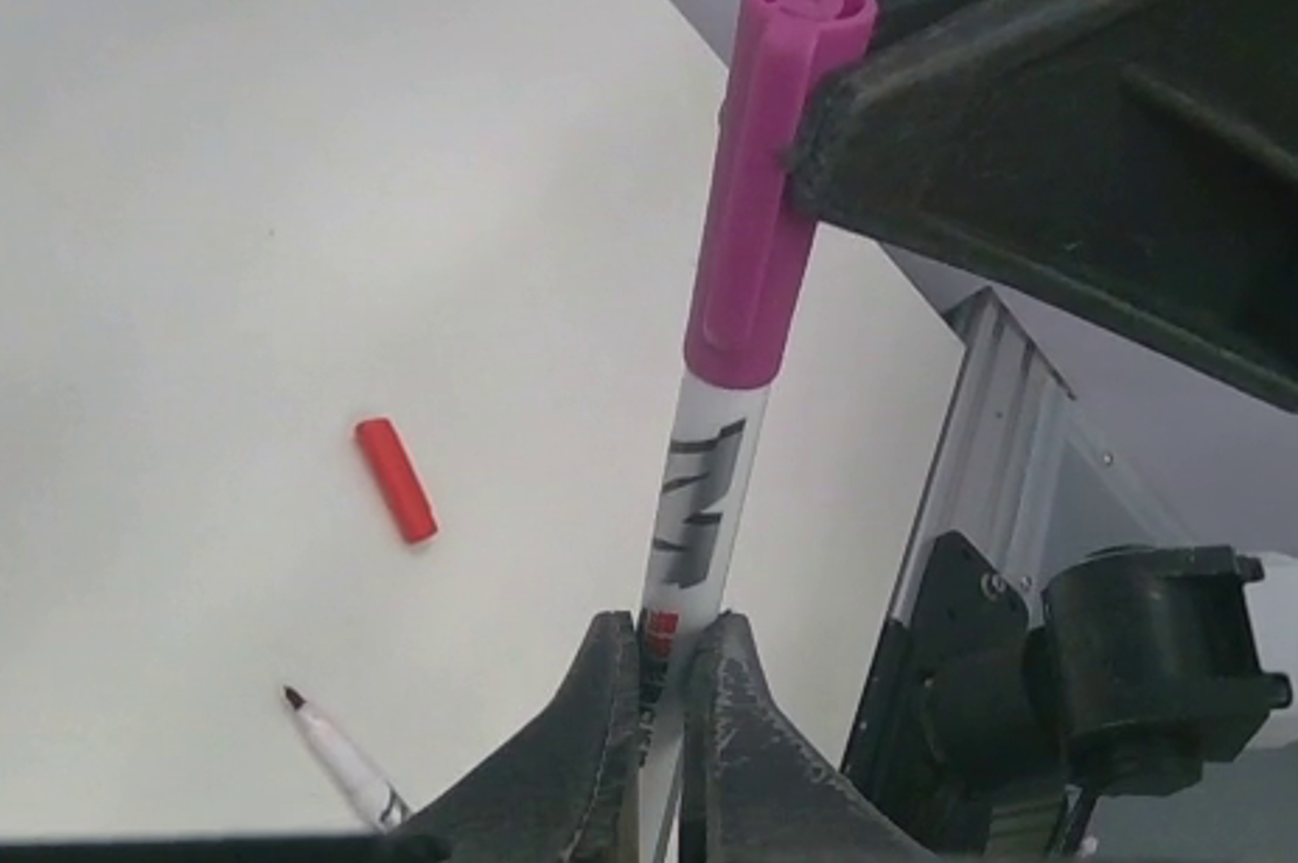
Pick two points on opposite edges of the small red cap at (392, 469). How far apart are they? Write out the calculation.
Actual size ≈ 4.2 cm
Endpoints: (369, 421), (426, 540)
Size in the image = √((426 - 369)² + (540 - 421)²) = 132 px
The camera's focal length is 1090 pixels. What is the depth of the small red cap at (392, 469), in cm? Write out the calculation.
Depth = focal length × actual size / size in the image = 1090 × 4.2 / 132 = 34.7 cm
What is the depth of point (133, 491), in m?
0.30
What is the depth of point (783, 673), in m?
0.45
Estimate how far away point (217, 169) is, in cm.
35.0
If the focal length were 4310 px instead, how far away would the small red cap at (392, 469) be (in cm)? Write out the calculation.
Depth = focal length × actual size / size in the image = 4310 × 4.2 / 132 = 137.1 cm
